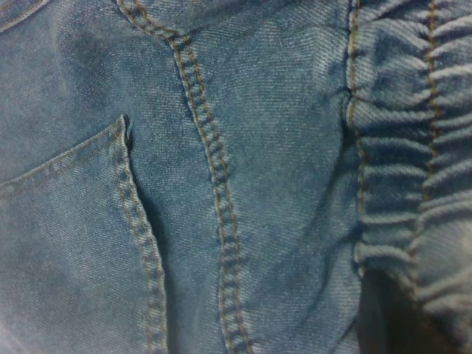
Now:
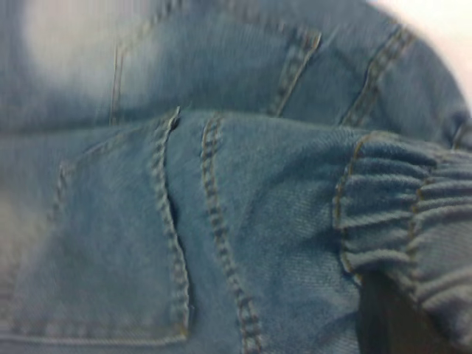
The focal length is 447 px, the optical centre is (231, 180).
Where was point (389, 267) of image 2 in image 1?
moved
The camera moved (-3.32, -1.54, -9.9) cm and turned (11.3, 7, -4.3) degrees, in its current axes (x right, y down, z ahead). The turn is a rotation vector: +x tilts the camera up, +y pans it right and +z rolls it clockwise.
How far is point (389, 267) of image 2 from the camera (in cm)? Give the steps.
In image 1: it moved, so can't triangulate
Depth by eye: about 12.0 cm
